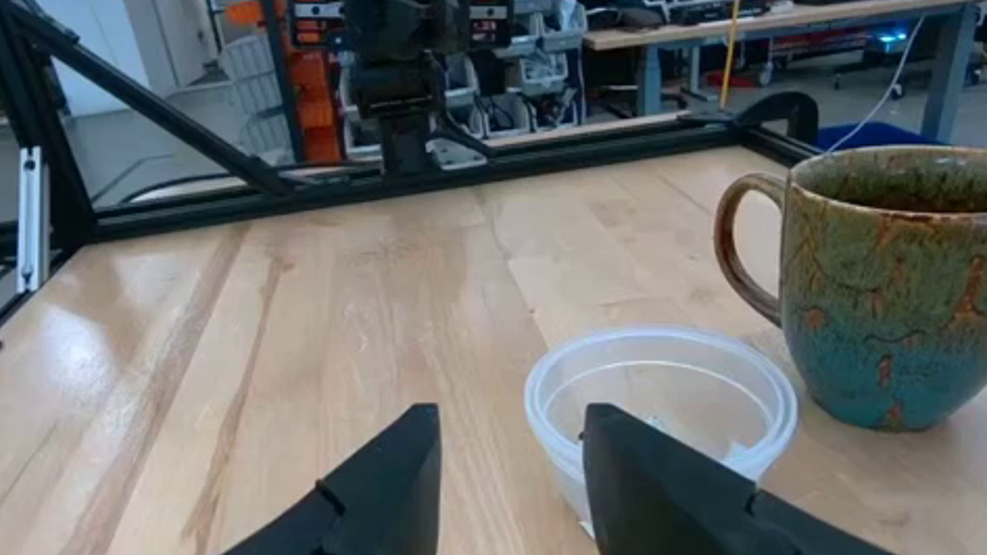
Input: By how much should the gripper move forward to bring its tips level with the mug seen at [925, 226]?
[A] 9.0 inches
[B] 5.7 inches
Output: [B] 5.7 inches
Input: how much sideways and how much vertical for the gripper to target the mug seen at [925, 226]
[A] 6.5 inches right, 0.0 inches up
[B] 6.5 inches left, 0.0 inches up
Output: [A] 6.5 inches right, 0.0 inches up
